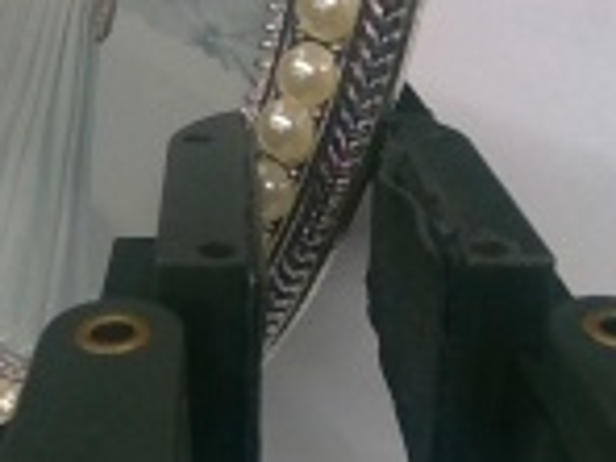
<question>Need depth of the spot at [551, 56] from the camera. (Unit: centimetres) No need to be exact.</question>
<answer>27 centimetres</answer>
<question>What is the depth value of the spot at [434, 455], in centimetres? No need to be exact.</question>
<answer>8 centimetres</answer>
<question>Which object has the greater depth, the spot at [251, 239] or the spot at [231, 52]?</question>
<answer>The spot at [231, 52]</answer>
